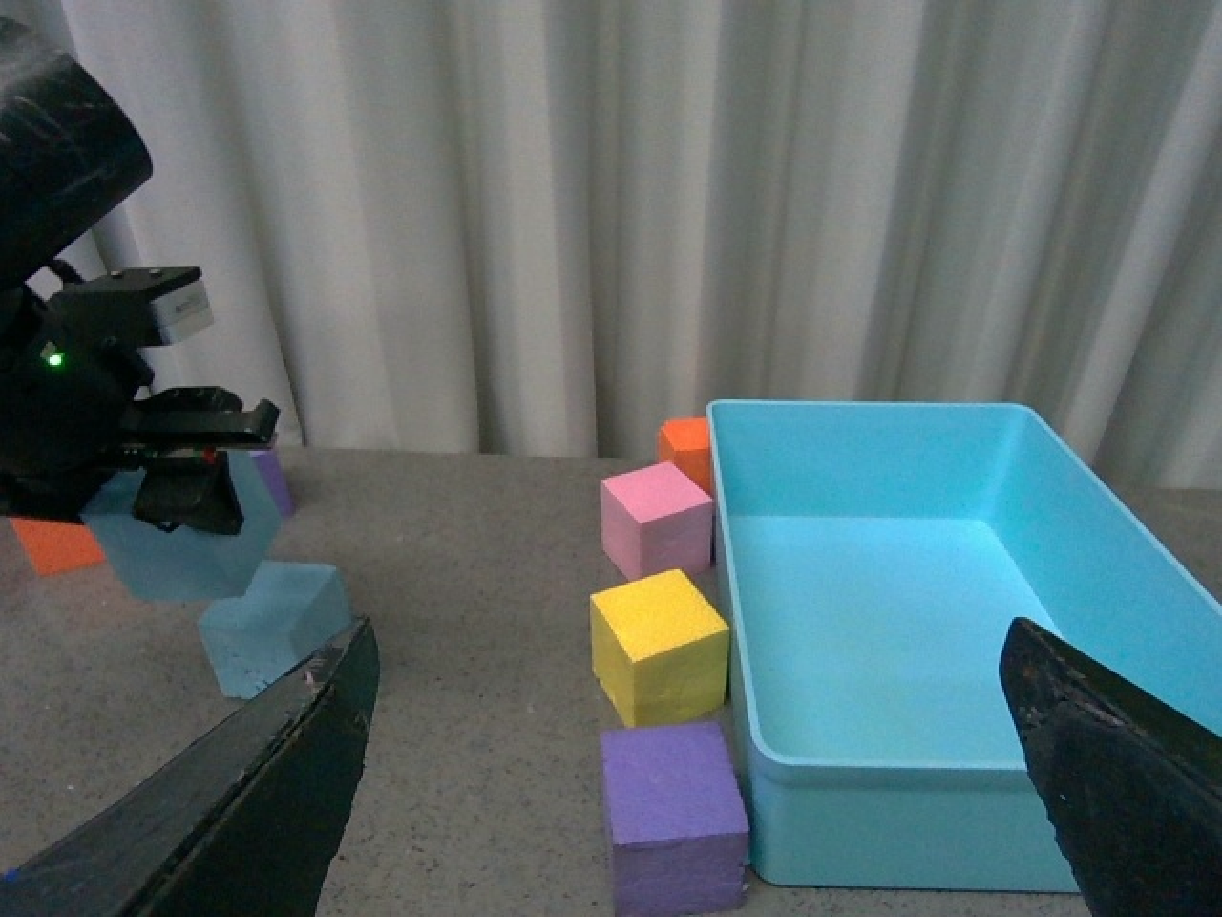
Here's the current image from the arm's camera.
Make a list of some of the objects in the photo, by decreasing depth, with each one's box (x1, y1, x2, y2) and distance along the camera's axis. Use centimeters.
- orange cube: [657, 416, 714, 495]; 60.4 cm
- light blue plastic bin: [708, 401, 1222, 890]; 56.9 cm
- pink cube: [601, 462, 714, 581]; 51.5 cm
- yellow cube: [590, 569, 729, 726]; 40.5 cm
- purple cube: [601, 722, 748, 917]; 32.3 cm

